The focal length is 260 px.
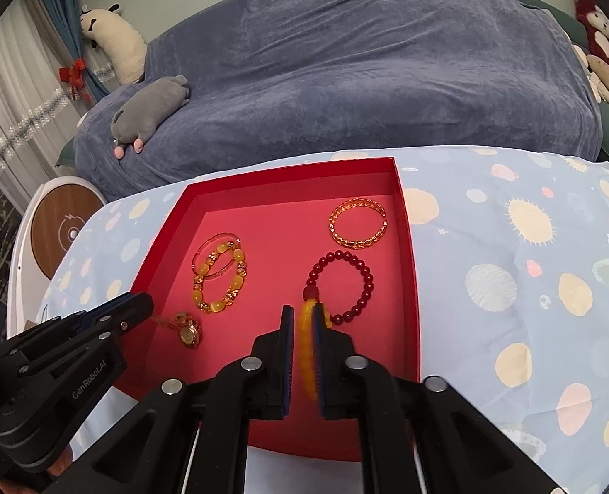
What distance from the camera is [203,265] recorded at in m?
0.259

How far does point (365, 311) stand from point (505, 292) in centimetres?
12.5

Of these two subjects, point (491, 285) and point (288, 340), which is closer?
point (288, 340)

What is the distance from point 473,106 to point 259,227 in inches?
28.11

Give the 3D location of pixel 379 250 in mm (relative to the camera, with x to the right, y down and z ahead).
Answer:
(67, 3, 223)

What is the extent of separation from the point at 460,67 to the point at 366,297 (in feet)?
3.079

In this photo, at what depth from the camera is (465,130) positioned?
0.590 m

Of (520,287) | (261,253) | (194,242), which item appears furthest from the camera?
(194,242)

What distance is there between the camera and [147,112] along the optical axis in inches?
32.24

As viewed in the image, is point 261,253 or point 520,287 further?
point 261,253

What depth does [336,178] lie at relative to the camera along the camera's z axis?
25.7 centimetres

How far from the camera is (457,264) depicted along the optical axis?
19.5 centimetres

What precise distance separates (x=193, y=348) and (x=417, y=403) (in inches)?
7.95

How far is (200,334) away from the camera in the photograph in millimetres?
212

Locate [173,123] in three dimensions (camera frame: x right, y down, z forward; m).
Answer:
(-0.521, -0.494, 0.841)

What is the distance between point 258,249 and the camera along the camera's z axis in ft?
0.853

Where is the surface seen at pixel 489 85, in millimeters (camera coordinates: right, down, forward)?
(571, -503, 517)

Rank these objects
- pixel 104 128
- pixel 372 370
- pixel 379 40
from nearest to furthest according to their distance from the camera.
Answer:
pixel 372 370, pixel 379 40, pixel 104 128

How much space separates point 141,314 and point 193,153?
0.794m

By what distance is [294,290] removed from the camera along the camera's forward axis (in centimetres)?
22.1

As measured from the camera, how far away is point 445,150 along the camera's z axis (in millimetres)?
297

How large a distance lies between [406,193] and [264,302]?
18.7 cm
